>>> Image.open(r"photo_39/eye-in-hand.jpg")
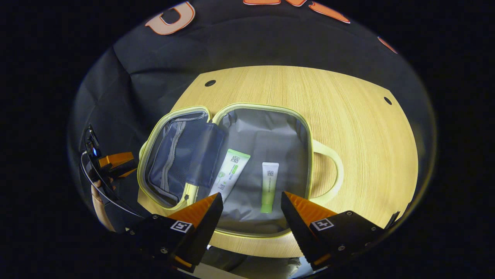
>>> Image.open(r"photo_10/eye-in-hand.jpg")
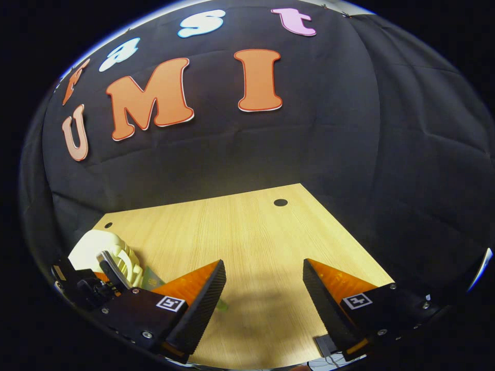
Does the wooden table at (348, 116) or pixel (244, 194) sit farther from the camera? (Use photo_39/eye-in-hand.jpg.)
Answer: wooden table at (348, 116)
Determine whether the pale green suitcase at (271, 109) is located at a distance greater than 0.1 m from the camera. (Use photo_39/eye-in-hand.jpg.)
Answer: yes
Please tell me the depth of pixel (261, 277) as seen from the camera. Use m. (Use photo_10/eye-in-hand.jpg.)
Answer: 0.328
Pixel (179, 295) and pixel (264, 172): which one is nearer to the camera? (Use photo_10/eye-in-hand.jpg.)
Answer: pixel (179, 295)
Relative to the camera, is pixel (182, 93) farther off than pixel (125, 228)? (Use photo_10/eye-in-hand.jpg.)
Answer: no
